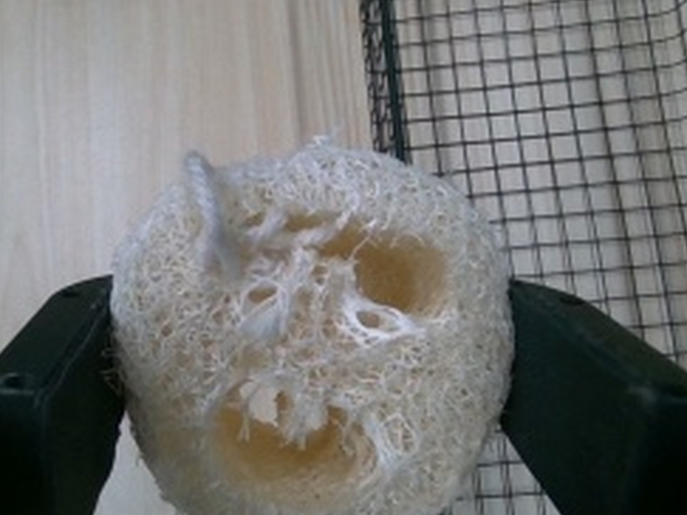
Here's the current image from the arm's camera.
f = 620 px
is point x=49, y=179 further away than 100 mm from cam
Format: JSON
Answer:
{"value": true}
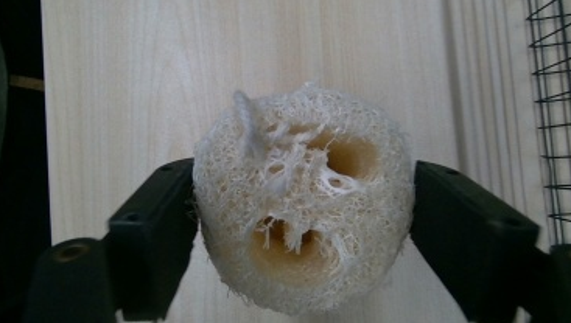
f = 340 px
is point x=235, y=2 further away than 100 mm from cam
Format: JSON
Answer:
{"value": true}
